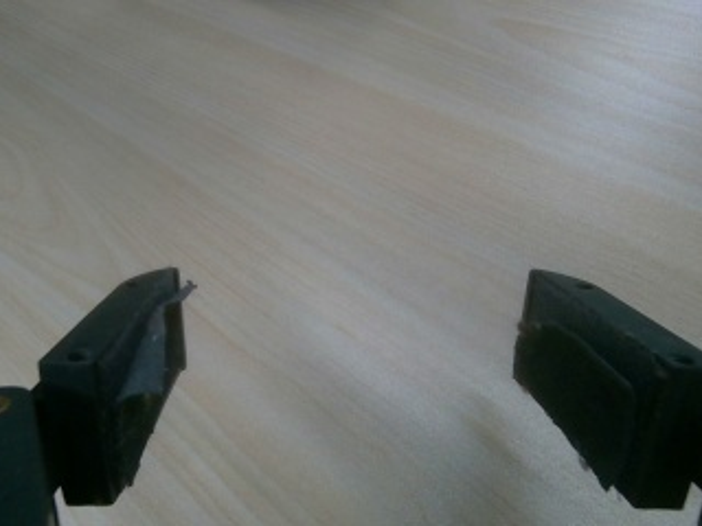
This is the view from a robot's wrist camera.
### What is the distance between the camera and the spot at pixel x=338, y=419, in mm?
I'd say 133 mm.

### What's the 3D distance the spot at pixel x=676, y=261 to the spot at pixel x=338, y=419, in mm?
Approximately 111 mm.

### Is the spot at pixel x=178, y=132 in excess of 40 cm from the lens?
No

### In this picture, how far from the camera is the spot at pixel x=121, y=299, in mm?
It's roughly 81 mm from the lens.

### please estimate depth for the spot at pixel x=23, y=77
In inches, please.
Close to 9.2 in.

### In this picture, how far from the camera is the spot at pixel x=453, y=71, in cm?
Roughly 20.7 cm from the viewpoint.

